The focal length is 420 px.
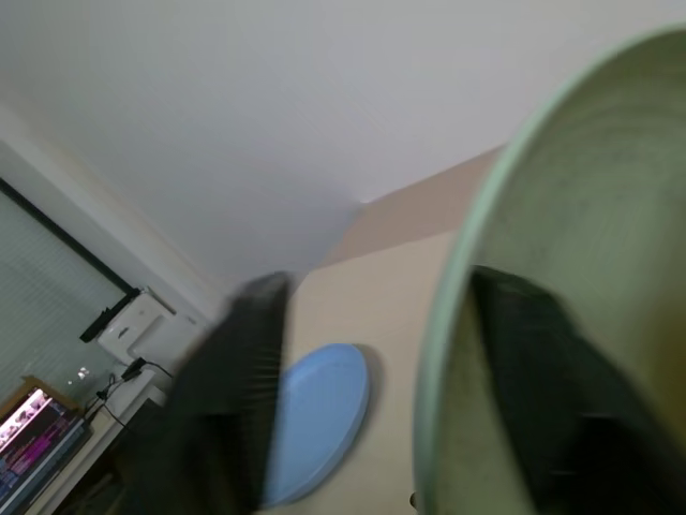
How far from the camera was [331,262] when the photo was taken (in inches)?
30.91

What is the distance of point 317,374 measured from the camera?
52.0 centimetres

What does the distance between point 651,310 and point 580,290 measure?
0.030m

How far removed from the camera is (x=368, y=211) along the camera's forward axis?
86.4 centimetres

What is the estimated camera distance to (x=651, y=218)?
130mm

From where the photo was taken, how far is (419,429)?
0.077 meters

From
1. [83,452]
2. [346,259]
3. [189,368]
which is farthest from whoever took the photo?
[83,452]

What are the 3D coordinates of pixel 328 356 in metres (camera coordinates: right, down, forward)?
(-0.011, 0.122, 0.518)

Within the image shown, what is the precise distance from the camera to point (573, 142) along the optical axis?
0.371 ft

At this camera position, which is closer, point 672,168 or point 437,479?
point 437,479

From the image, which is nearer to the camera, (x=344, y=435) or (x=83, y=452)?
(x=344, y=435)

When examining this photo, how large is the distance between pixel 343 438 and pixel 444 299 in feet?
1.163

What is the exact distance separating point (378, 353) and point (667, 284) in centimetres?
36.5

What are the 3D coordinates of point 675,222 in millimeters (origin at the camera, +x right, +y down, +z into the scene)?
(106, -11, 131)

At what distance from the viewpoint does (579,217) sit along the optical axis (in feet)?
0.398

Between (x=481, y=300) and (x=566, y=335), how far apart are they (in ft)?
0.056

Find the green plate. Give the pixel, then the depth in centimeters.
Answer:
(600,162), 12.1 centimeters

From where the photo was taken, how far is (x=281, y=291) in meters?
0.089
